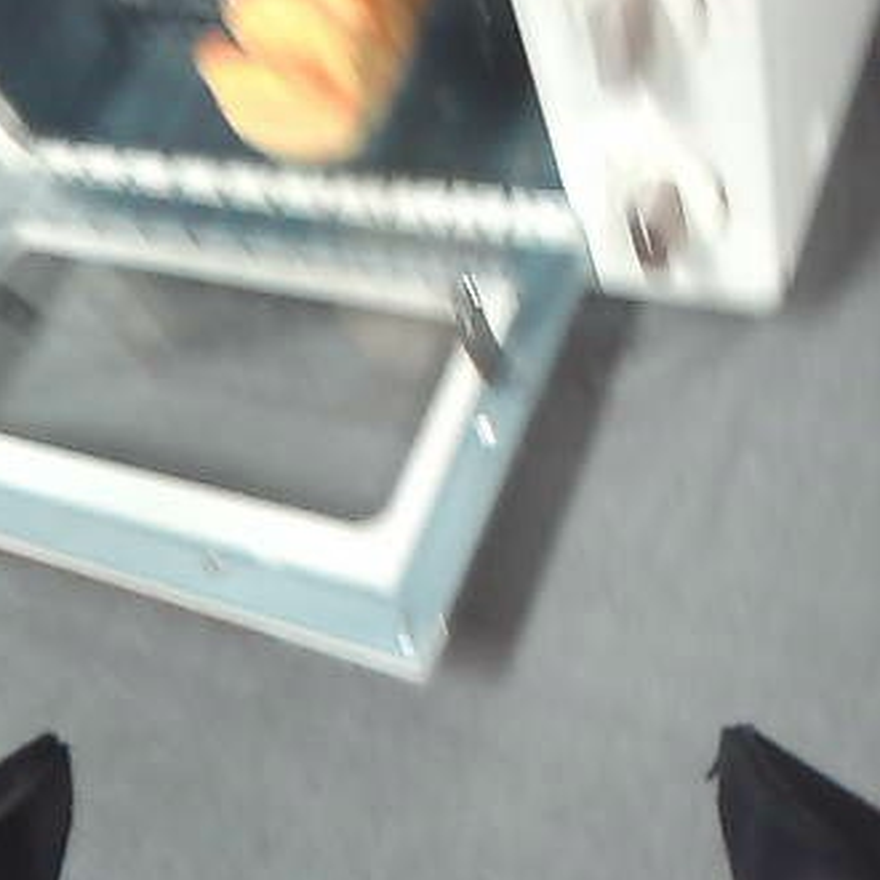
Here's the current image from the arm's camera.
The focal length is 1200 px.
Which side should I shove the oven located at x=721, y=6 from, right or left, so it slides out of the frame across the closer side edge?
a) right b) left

b) left

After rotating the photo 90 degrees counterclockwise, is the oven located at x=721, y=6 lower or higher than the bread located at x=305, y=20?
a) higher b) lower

a) higher

